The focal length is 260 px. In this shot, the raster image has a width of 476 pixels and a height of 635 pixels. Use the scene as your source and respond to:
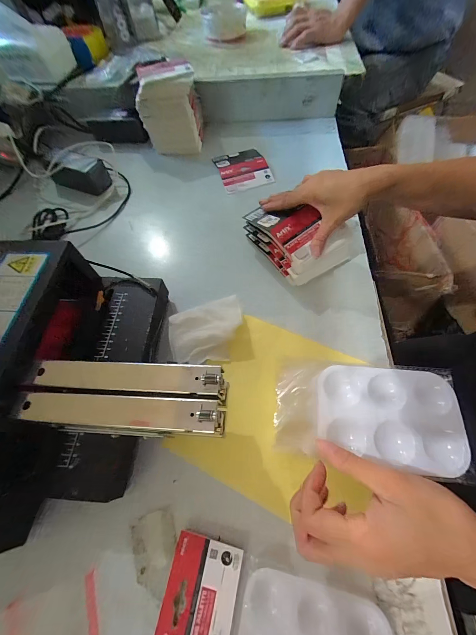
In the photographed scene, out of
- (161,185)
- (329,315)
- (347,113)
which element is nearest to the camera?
(329,315)

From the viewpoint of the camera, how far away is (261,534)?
0.258 meters

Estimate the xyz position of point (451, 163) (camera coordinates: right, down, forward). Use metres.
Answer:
(0.248, -0.178, 0.299)

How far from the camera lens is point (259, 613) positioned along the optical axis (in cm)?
22.4

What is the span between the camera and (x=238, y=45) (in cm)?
66.7

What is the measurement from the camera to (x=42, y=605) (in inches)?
9.56

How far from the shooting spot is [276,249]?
37.7cm

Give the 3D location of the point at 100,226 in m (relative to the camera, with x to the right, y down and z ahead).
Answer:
(-0.253, -0.169, 0.477)

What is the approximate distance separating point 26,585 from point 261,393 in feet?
0.967

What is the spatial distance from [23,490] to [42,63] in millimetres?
884

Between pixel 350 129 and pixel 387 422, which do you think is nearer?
pixel 387 422

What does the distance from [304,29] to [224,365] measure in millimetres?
808

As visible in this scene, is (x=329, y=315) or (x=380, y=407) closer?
(x=380, y=407)

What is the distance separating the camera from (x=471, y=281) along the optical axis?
581 mm

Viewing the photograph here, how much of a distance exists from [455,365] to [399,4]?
3.170 feet

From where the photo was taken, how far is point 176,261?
0.446 metres

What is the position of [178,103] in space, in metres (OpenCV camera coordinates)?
(-0.118, -0.423, 0.510)

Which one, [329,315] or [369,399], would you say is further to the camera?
[329,315]

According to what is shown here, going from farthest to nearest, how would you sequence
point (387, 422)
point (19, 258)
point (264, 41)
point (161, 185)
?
point (264, 41) > point (161, 185) > point (19, 258) > point (387, 422)

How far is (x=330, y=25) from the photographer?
1.990 ft

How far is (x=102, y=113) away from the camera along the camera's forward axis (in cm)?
58.9

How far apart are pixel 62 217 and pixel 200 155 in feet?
1.040

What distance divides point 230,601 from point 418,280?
55.1 cm
